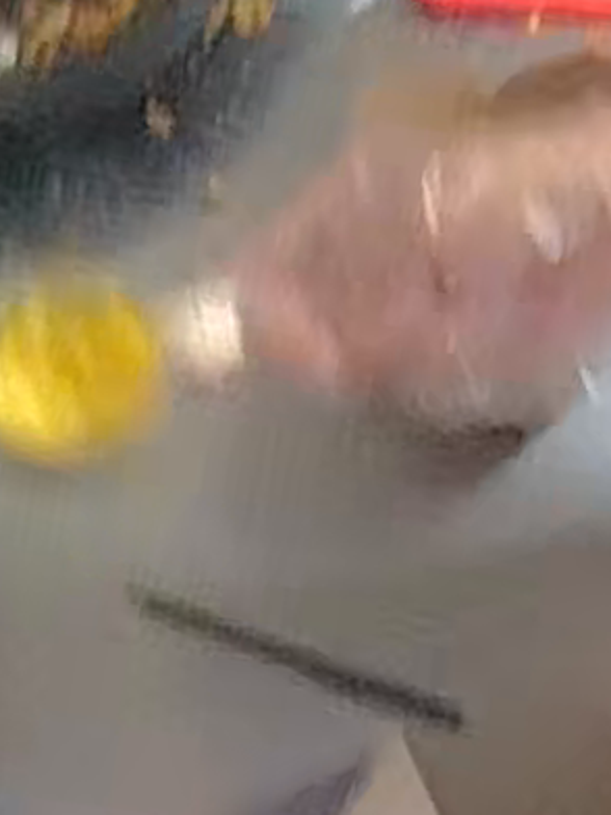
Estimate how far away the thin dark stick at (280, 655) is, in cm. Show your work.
Opposite edges: (128, 598), (463, 724)
Actual size ≈ 14.6 cm
Size in the image = sqrt((463 - 128)^2 + (724 - 598)^2) = 358 px
Focal length ≈ 1500 px
Distance from the camera = focal length * actual size / size in the image = 1500 * 14.6 / 358 = 61.2 cm
